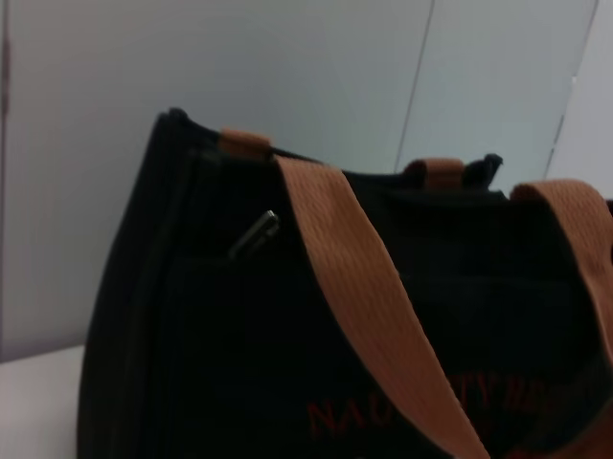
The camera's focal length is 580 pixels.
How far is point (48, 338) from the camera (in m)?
0.450
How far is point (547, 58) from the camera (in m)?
0.814
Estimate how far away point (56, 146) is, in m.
0.401
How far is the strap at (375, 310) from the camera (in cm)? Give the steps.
Actual size ≈ 2.6 cm
Opposite edges: (341, 328), (406, 296)
Size in the image = sqrt((406 - 341)^2 + (328 - 296)^2) = 72 px
Distance = focal length * actual size / size in the image = 580 * 2.6 / 72 = 20.9 cm
